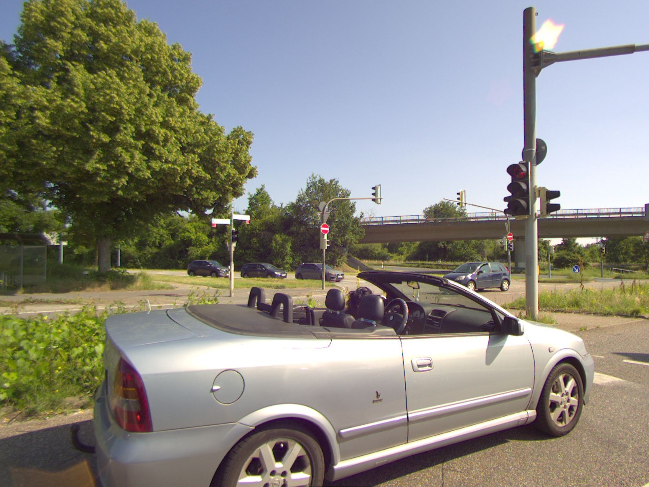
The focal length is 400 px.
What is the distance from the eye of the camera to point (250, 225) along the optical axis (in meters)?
49.7

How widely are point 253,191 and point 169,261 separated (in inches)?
578

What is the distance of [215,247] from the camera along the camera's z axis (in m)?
52.4

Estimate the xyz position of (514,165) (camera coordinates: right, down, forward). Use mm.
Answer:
(4170, -1646, 8638)

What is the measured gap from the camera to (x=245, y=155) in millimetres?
21538

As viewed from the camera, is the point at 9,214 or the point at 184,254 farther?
the point at 184,254

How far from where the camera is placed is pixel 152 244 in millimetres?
57765

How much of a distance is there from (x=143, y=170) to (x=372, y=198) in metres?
13.6

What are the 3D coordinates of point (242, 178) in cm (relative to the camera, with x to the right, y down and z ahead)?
(-437, -333, 2150)

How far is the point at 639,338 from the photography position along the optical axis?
6752mm

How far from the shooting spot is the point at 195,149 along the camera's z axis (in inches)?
756

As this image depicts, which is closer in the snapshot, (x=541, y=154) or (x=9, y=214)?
(x=541, y=154)

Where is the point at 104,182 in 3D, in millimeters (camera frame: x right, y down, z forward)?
(-9346, -2495, 17261)

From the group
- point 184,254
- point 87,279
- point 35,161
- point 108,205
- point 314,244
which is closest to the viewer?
point 35,161

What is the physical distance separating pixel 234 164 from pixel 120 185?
233 inches

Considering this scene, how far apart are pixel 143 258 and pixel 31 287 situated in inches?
1627

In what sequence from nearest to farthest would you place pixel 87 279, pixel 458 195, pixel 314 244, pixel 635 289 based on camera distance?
pixel 635 289, pixel 87 279, pixel 458 195, pixel 314 244

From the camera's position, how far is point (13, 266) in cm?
2365

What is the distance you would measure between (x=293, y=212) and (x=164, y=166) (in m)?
34.2

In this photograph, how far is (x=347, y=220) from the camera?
48172mm

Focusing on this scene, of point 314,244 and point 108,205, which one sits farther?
point 314,244

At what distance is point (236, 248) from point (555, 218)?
1605 inches

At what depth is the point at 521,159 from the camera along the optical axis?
8517 millimetres
